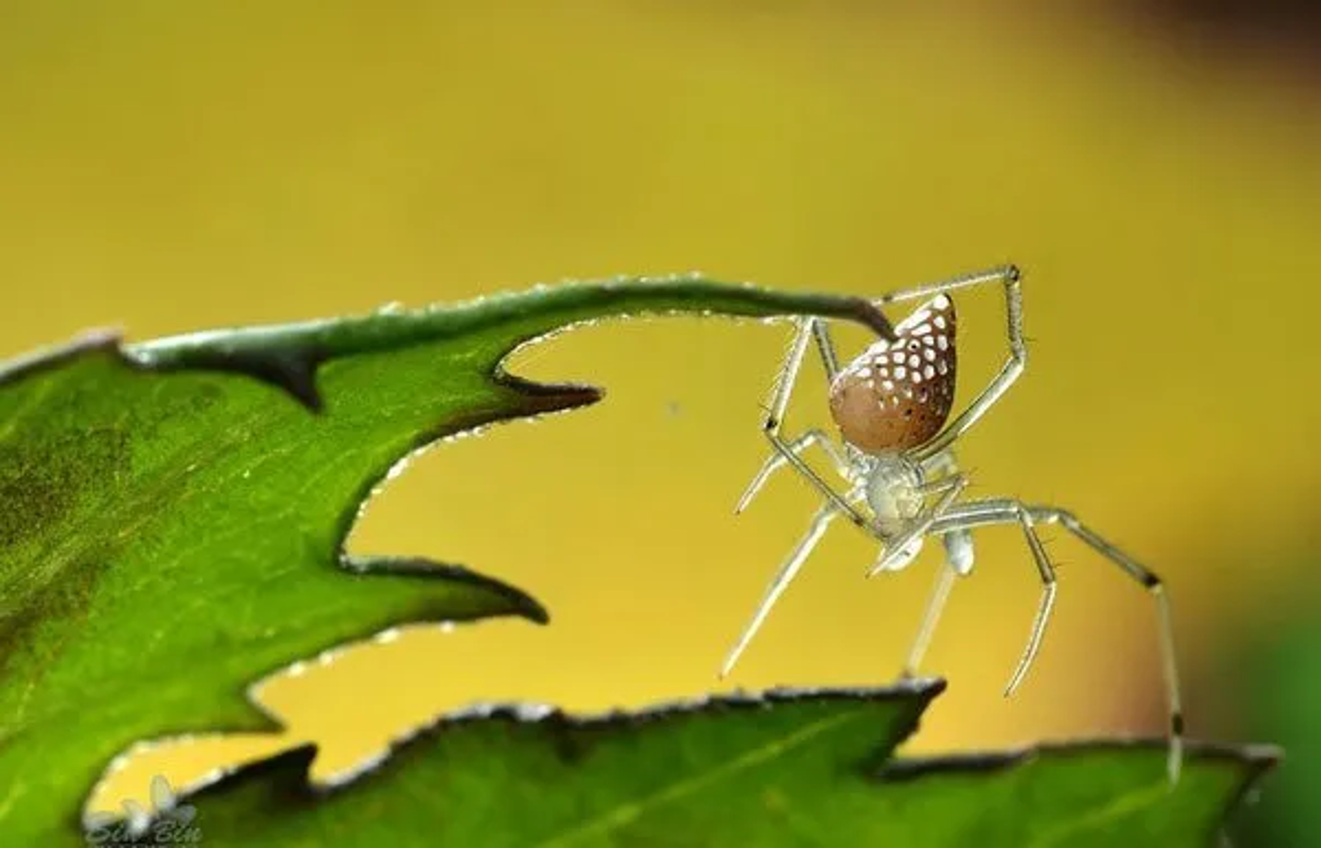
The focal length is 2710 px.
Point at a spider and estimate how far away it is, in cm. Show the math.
Position in the image: (923, 470)
Edge pixels: (800, 320), (1178, 769)
Apparent size = √((1178 - 800)² + (769 - 320)²) = 587 px
Physical size ≈ 1.0 cm
Depth = focal length × physical size / apparent size = 2710 × 1.0 / 587 = 4.6 cm
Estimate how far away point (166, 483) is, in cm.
3.0
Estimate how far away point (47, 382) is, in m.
0.029
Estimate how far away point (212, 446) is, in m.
0.030
